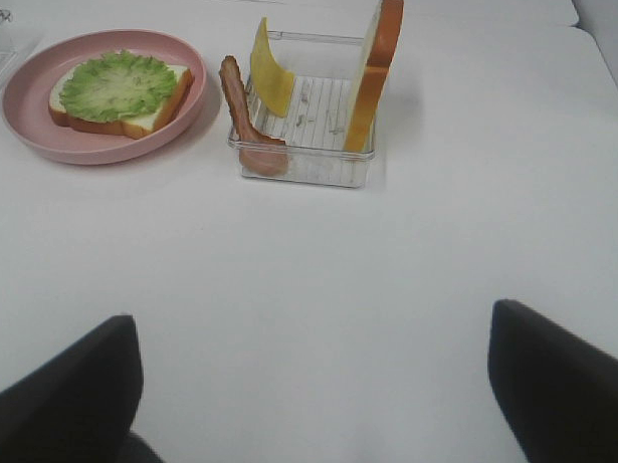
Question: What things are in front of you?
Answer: I can see a pink plate with bread and lettuce on it, and a wire basket holding a slice of bread, a yellow slice that looks like cheese and a strip that looks like bacon, all on a white table.

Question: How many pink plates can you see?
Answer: I can see one pink plate.

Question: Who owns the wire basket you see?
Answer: I can't tell who owns the basket just by looking at it.

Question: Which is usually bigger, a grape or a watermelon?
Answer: A watermelon.

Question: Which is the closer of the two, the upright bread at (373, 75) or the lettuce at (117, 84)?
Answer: the upright bread

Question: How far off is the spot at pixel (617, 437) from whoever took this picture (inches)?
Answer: 3.0 inches

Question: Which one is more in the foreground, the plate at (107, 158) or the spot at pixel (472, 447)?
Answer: the spot at pixel (472, 447)

